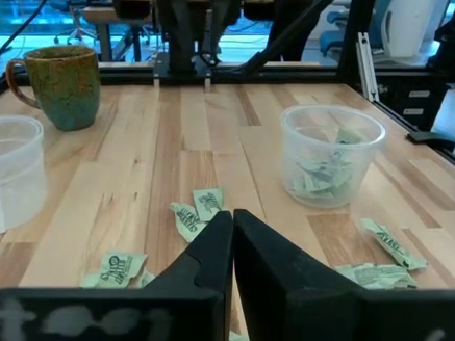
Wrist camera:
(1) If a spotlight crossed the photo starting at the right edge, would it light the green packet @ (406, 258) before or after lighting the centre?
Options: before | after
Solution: before
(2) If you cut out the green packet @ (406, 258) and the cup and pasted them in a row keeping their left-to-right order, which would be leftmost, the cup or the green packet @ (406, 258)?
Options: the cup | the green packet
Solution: the cup
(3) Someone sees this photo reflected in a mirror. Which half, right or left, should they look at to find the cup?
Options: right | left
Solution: right
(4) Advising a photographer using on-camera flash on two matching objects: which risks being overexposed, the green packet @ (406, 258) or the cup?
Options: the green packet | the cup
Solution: the green packet
